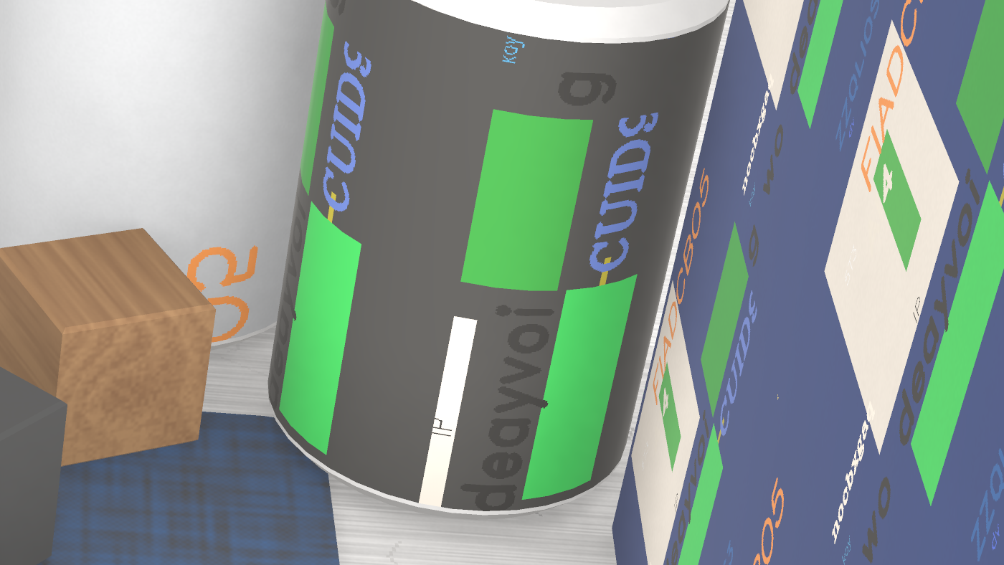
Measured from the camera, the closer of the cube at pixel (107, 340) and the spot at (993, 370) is the spot at (993, 370).
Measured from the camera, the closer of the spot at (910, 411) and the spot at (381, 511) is the spot at (910, 411).
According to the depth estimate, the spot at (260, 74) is 51.3 centimeters from the camera.
